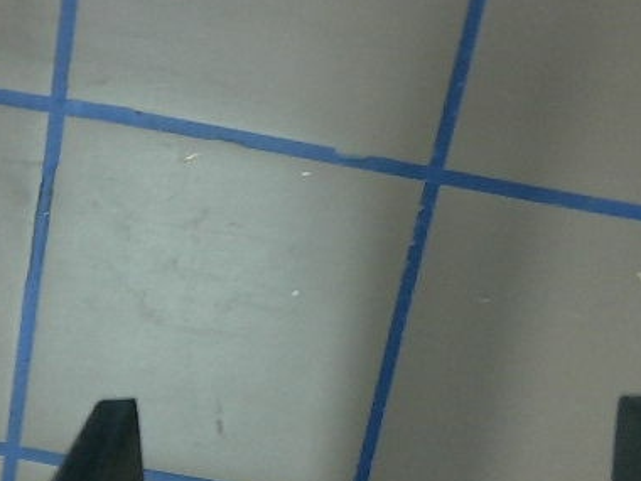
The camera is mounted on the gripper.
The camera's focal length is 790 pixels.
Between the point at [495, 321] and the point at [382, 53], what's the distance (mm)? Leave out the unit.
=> 188
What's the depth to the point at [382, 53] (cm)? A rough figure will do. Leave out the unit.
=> 48
